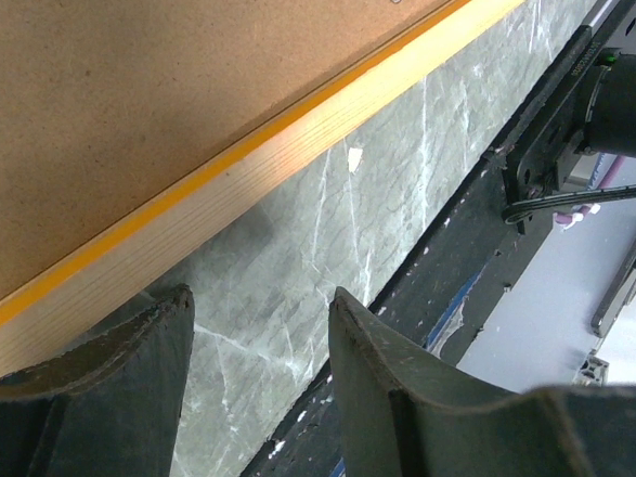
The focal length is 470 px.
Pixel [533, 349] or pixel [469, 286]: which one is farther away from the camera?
pixel [533, 349]
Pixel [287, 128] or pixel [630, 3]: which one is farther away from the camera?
pixel [630, 3]
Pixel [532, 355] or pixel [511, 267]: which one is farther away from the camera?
pixel [532, 355]
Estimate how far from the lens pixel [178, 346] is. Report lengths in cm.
approximately 12.2 cm
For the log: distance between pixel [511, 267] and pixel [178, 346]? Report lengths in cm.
approximately 27.5 cm
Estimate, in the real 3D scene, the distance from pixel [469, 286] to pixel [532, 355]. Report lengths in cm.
approximately 21.1 cm
